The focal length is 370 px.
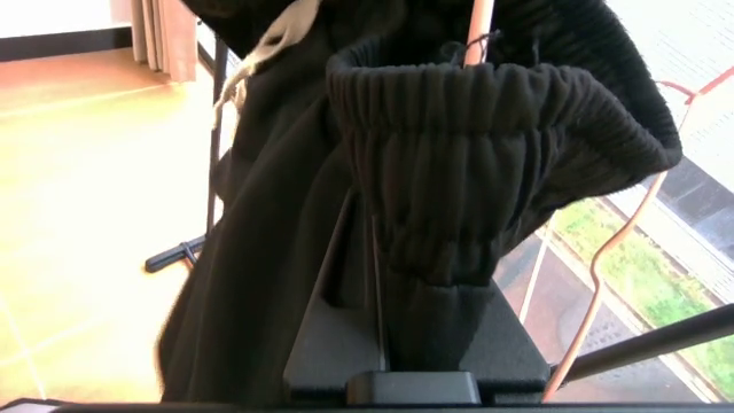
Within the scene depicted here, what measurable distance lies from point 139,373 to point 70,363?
16.1 centimetres

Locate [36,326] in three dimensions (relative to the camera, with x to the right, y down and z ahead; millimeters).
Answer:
(-827, 312, 919)

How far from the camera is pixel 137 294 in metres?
1.04

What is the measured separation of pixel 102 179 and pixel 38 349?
1.806ft

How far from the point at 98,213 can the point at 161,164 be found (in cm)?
27.1

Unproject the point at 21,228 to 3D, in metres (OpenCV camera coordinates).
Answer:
(-0.976, 0.073, 1.039)

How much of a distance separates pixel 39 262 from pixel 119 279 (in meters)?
0.21

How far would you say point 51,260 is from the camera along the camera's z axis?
3.333ft

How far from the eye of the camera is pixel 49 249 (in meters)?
1.03

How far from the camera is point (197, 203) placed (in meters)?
1.27

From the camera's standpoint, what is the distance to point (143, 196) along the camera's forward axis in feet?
4.02

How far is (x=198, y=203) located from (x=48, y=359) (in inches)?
22.92

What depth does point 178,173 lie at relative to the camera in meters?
1.32

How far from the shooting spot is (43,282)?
0.98 m

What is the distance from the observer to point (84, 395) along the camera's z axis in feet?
2.86

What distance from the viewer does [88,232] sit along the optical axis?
1.10 m

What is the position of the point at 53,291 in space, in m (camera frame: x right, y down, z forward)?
(-0.831, 0.238, 0.975)
